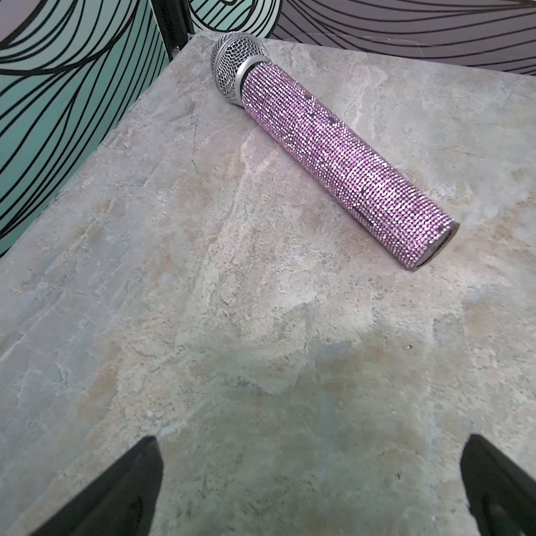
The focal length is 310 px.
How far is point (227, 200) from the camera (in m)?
0.224
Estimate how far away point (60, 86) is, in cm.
27.1
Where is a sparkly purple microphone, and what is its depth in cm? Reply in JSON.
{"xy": [396, 211], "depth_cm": 17.9}
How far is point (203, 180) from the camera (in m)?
0.234
